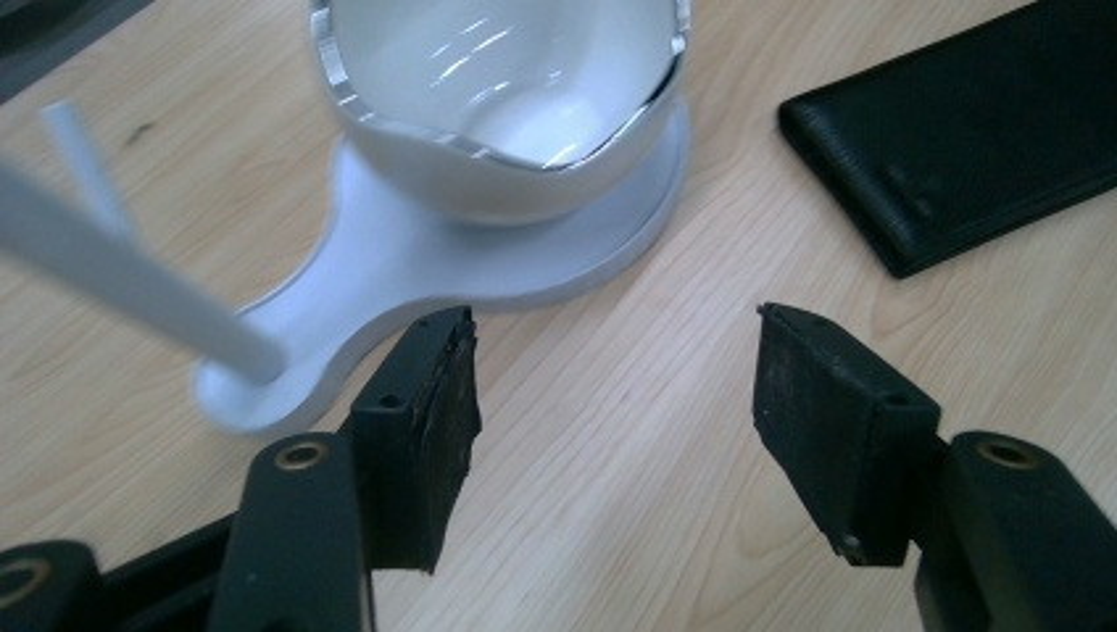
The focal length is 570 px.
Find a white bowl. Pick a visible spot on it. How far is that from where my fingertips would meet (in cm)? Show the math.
Where the fingertips would meet: at (607, 354), depth ~ 11.4 cm
White bowl: at (501, 98), depth ~ 27.1 cm
Forward = object depth - fingertip depth = 27.1 - 11.4 = 15.7 cm
Right of the fingertips ~ -3.7 cm
Down from the fingertips ~ -11.1 cm
Total distance = sqrt(forward**2 + right**2 + down**2) = sqrt(15.7**2 + (-3.7)**2 + (-11.1)**2) = 19.6 cm
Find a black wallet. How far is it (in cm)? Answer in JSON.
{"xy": [954, 143], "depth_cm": 23.5}
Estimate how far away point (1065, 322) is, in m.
0.21
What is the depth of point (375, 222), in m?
0.26
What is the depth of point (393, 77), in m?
0.23
